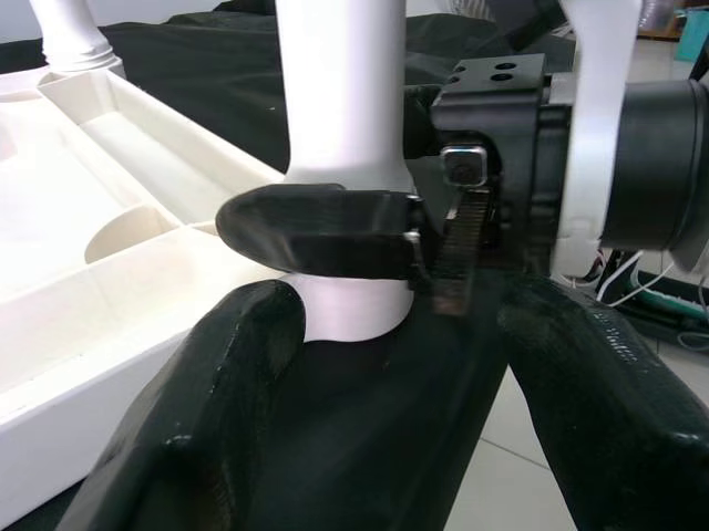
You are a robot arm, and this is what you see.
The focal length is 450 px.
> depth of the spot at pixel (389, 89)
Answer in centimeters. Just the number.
11.7
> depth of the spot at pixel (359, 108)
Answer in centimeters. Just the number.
11.7
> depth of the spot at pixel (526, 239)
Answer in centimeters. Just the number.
12.1
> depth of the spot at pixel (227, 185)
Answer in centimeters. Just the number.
21.9
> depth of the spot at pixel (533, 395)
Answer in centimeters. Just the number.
8.1
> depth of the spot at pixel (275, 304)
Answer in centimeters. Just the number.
9.3
